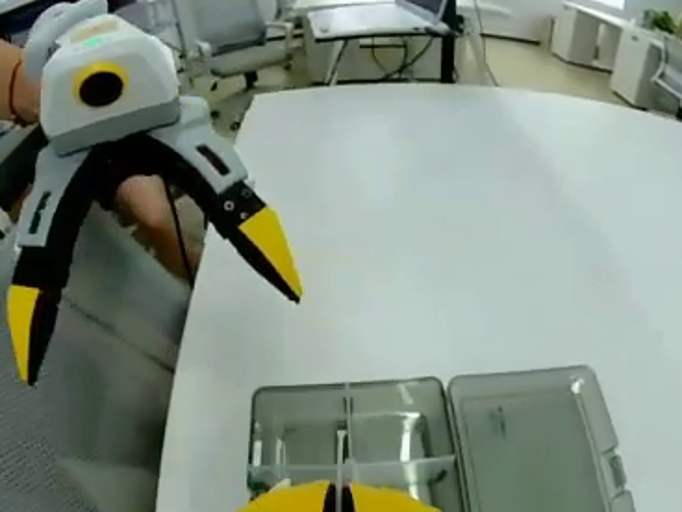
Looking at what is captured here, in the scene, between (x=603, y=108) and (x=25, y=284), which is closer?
(x=25, y=284)

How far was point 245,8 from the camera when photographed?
2.304 meters

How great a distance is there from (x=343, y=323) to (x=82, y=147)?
0.765 feet

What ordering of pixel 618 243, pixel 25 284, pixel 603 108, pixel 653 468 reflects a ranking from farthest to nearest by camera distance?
pixel 603 108
pixel 618 243
pixel 653 468
pixel 25 284

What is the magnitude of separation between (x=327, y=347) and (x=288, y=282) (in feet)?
0.401

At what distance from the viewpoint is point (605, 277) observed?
33.7cm

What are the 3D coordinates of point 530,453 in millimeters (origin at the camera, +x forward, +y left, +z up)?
(202, -121, -120)

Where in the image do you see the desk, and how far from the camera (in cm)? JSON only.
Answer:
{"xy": [486, 210], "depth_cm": 41.5}

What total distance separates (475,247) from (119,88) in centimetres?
33.0

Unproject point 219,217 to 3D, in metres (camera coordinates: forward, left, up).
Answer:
(0.201, 0.064, 0.021)

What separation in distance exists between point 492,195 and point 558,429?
29.1 cm

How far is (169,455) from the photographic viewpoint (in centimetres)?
23.6

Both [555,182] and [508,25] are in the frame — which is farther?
[508,25]

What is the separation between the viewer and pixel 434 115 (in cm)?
59.9

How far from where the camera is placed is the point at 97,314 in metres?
0.261

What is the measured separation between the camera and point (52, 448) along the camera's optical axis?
0.185 meters

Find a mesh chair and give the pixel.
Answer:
[25,488]

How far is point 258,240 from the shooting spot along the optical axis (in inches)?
7.65

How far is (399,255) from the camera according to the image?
0.370m
